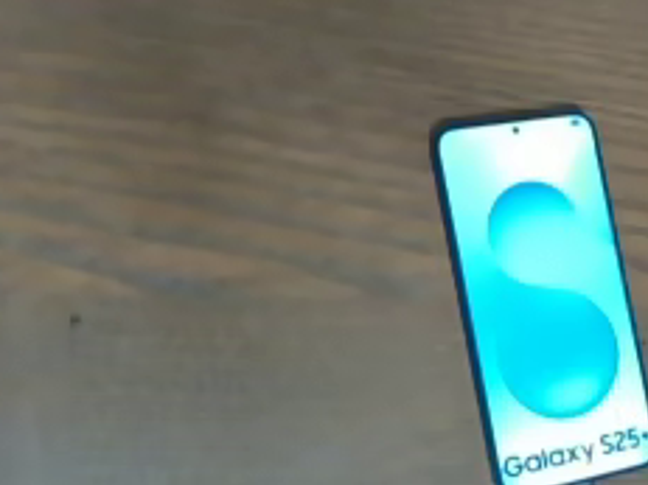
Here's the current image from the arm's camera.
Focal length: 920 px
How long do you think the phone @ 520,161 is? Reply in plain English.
The longest visible dimension of the phone @ 520,161 is 15.8 cm.
